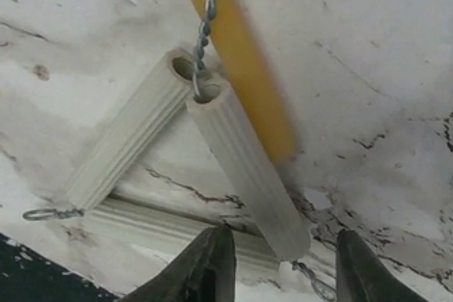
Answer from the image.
<question>Which sideways nudge to the thin translucent tube seen at (156, 102) is the risky one with the curved tan rubber tube seen at (271, 130) nearby, right or left from the camera's view?</question>
<answer>right</answer>
<question>To drag the thin translucent tube seen at (156, 102) away from the curved tan rubber tube seen at (271, 130), should I pull it leftward in the picture?</question>
<answer>yes</answer>
